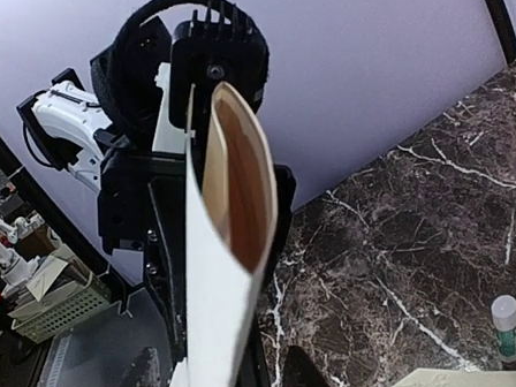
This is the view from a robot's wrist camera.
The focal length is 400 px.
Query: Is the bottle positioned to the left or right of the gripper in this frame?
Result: right
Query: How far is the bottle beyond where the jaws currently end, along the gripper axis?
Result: around 0.107 m
